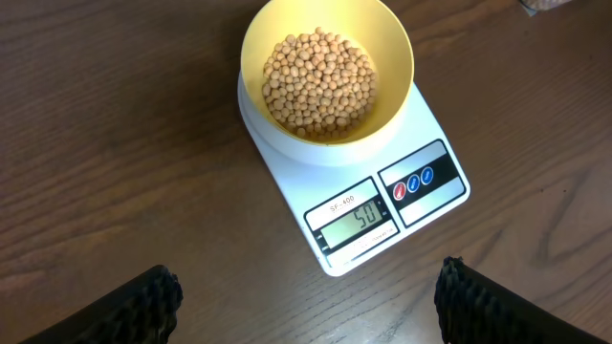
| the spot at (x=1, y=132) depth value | 27 centimeters |
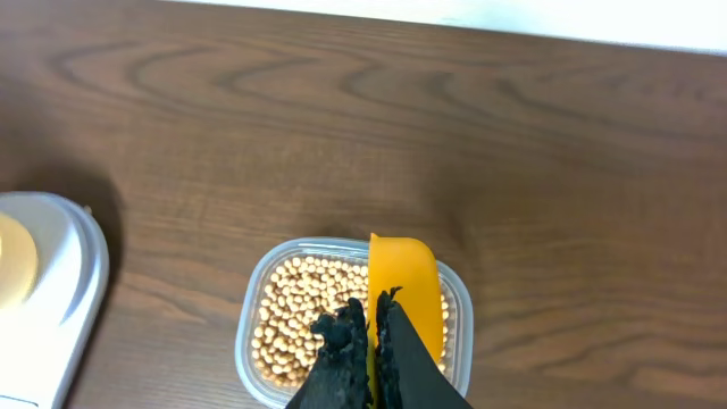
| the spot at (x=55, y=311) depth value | 29 centimeters |
